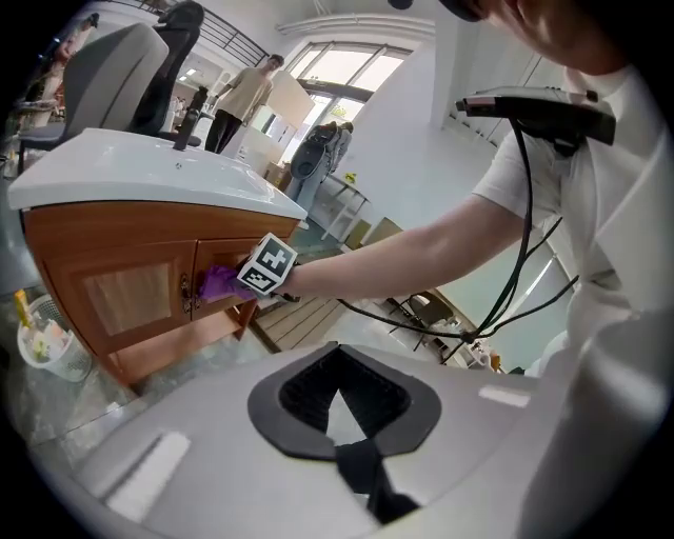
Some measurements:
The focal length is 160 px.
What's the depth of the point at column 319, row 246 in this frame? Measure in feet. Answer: Maybe 6.7 ft.
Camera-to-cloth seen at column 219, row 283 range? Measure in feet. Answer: Its depth is about 1.1 ft.
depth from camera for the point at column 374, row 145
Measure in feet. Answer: The depth is 7.5 ft.
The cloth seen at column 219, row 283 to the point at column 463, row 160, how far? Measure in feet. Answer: About 10.8 ft apart.
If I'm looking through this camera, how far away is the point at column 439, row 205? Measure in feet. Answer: 7.1 ft, roughly.
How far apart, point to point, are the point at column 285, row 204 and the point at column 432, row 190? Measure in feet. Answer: Best guess: 8.5 ft.
